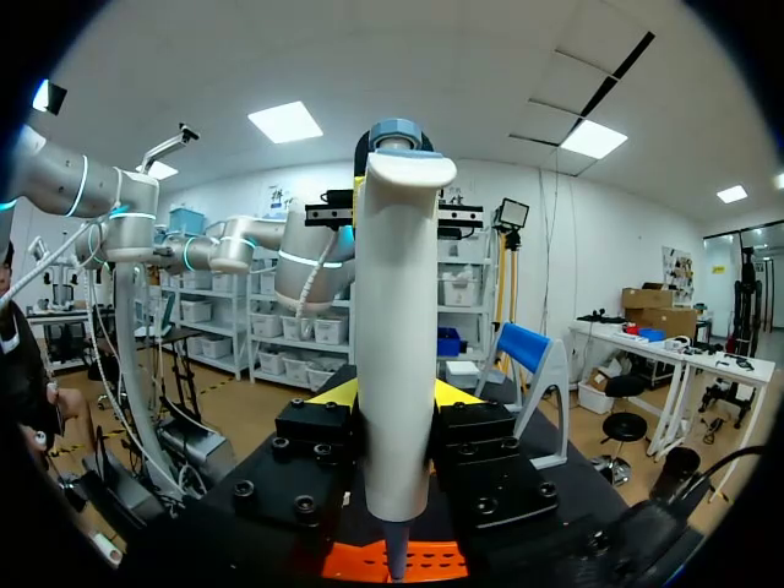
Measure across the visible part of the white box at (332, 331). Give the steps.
Real span ≈ 30.3 cm
Edge pixels: (315, 331), (347, 331)
Apparent span = 347 − 315 = 32 px
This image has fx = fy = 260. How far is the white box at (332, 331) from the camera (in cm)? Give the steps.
Distance from the camera = focal length × real span ÷ apparent span = 260 × 30.3 ÷ 32 = 246.2 cm
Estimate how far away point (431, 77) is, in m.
1.437
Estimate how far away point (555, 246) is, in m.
2.593
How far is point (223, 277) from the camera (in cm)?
238.7
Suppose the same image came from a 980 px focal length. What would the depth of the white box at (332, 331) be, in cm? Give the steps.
Distance from the camera = focal length × real span ÷ apparent span = 980 × 30.3 ÷ 32 = 927.9 cm
